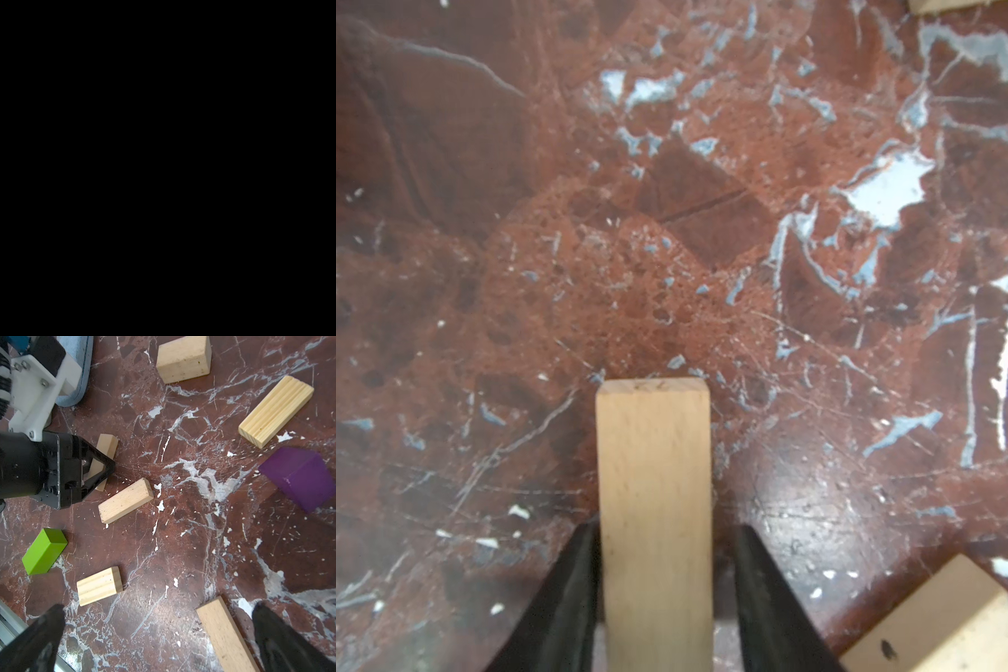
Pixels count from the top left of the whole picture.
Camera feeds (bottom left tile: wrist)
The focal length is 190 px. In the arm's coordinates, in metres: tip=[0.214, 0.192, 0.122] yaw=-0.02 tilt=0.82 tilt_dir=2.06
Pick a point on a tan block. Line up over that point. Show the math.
Tan block: pixel (223, 633)
Going straight down, the gripper lands at: (206, 581)
Offset right in the image ≈ 0.016 m
Offset up in the image ≈ -0.038 m
Image right, in the arm's axes = (cos(yaw), sin(yaw)) = (cos(-0.02), sin(-0.02)) = (1.000, -0.020)
Image up, in the arm's axes = (-sin(yaw), cos(yaw)) = (0.020, 1.000)
Move = offset right · image right + offset up · image up = 0.016 · (1.000, -0.020) + (-0.038) · (0.020, 1.000) = (0.015, -0.038) m
Goal = tip + move = (0.214, 0.192) + (0.015, -0.038) = (0.229, 0.154) m
Length of the move = √(0.015² + (-0.038)²) = 0.041 m
Lined up already (within 0.02 m)? 0.041 ≥ 0.02, so no
